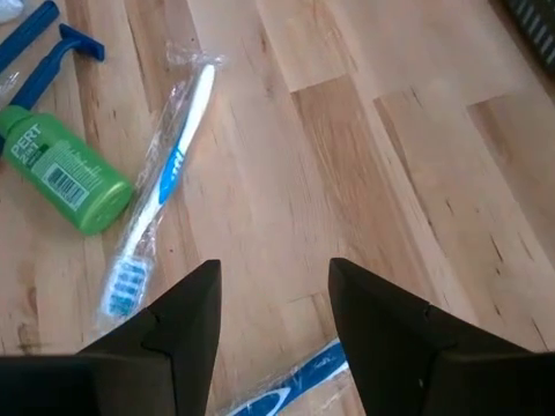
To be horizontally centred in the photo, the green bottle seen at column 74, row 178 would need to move right.
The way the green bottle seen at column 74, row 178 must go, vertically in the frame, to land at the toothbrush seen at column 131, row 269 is down.
